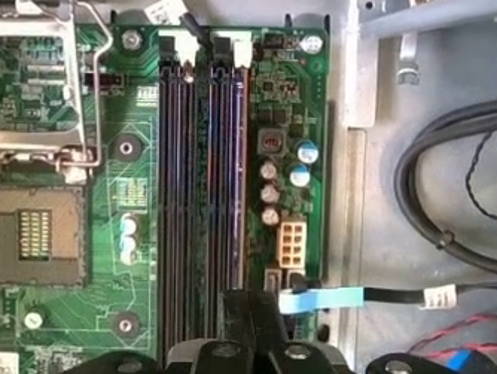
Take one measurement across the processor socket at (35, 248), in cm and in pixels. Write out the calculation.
Actual span ≈ 4.0 cm
Endpoints: (35, 188), (35, 283)
Span in pixels = 283 - 188 = 95 px
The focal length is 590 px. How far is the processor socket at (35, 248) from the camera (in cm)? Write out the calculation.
Distance from the camera = focal length · actual span / span in pixels = 590 · 4.0 / 95 = 24.8 cm
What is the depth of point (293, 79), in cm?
23.8
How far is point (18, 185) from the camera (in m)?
0.24
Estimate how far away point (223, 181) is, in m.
0.24
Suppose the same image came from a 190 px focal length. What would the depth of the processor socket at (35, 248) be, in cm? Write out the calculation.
Distance from the camera = focal length · actual span / span in pixels = 190 · 4.0 / 95 = 8.0 cm
